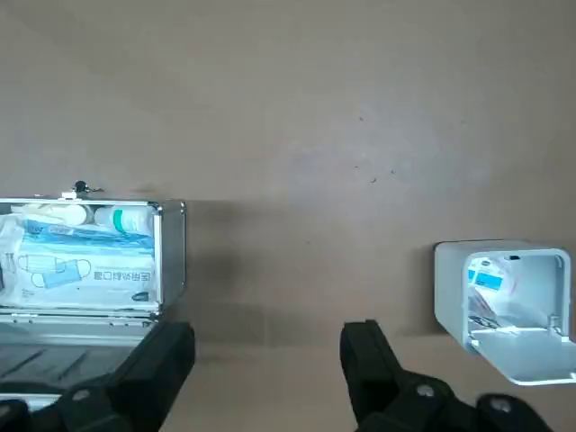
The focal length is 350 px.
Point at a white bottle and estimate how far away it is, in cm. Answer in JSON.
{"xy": [135, 220], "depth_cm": 47.6}
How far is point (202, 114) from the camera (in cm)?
56.7
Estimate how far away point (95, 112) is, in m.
0.566
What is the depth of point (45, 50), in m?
0.556
